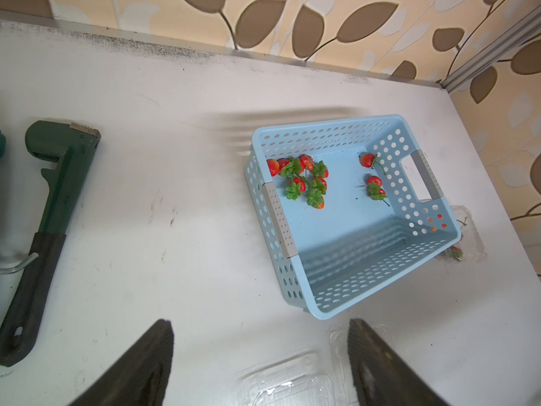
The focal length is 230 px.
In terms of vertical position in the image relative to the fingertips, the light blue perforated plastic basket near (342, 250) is further up.
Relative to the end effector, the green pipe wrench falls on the left.
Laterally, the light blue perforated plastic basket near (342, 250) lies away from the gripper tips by 5.0 inches to the right.
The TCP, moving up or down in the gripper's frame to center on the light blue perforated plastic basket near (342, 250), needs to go 5.4 inches down.
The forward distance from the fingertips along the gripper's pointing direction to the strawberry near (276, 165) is 10.5 inches.
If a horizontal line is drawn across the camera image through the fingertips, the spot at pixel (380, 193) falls above it.
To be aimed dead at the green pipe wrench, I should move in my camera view up.
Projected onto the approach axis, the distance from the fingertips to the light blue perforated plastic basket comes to 8.8 inches.
